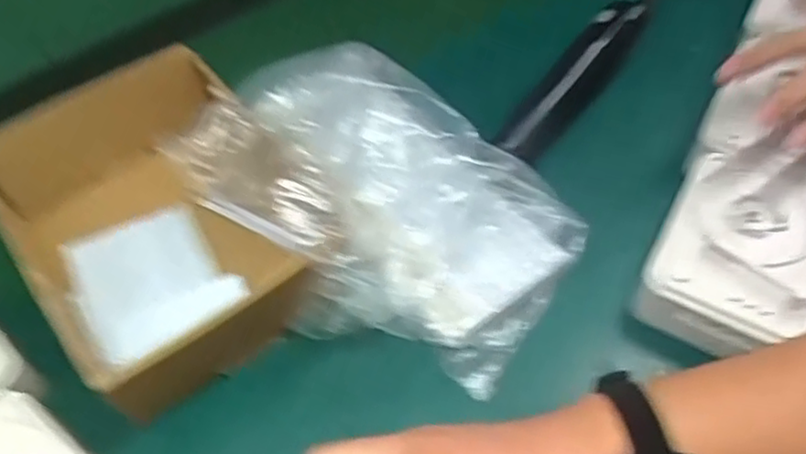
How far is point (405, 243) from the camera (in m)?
0.42
